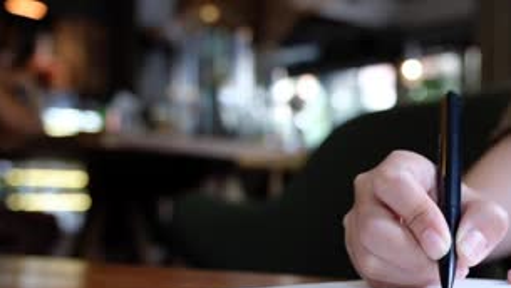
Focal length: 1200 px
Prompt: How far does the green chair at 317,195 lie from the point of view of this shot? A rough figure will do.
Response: About 1.44 meters.

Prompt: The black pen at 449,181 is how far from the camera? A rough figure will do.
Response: Around 0.69 meters.

